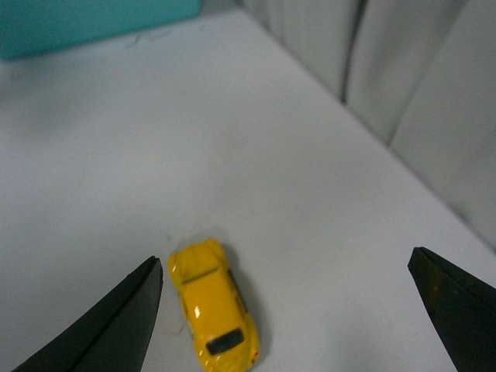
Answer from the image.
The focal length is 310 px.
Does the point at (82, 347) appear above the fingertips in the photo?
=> No.
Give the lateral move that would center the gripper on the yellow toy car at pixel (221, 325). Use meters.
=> Left 0.027 meters.
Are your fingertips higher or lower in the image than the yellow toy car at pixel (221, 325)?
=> Higher.
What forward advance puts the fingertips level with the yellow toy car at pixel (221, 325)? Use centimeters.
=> About 5.9 centimeters.
